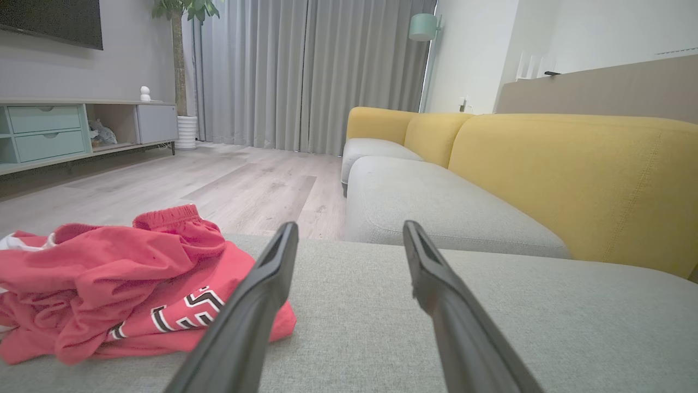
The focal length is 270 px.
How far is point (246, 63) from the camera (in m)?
3.314
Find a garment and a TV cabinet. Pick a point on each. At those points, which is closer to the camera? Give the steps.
Garment: pixel (120, 284), depth ≈ 20.4 cm
TV cabinet: pixel (66, 130), depth ≈ 151.5 cm
Compare the depths: 20.4 < 151.5
Answer: garment
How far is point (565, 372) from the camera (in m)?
0.238
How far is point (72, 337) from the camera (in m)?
0.190
